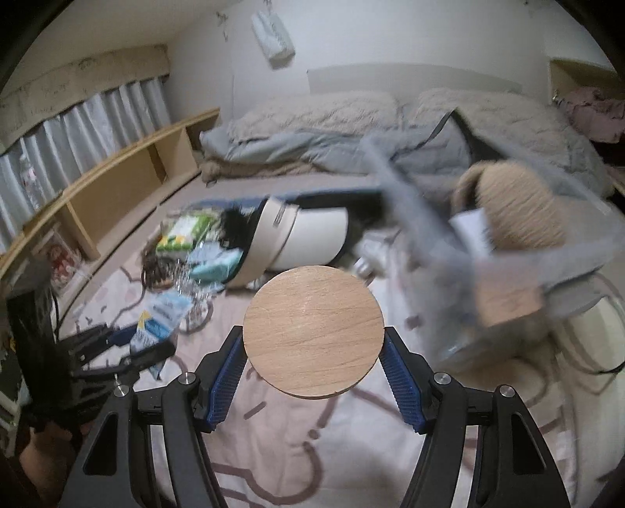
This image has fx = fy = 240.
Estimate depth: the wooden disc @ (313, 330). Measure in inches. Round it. approximately 4 inches
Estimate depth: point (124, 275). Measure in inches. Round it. approximately 20 inches
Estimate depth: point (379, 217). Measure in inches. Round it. approximately 20 inches
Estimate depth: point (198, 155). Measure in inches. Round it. approximately 44 inches
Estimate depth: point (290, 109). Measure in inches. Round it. approximately 32 inches
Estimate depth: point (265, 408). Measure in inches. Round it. approximately 10 inches
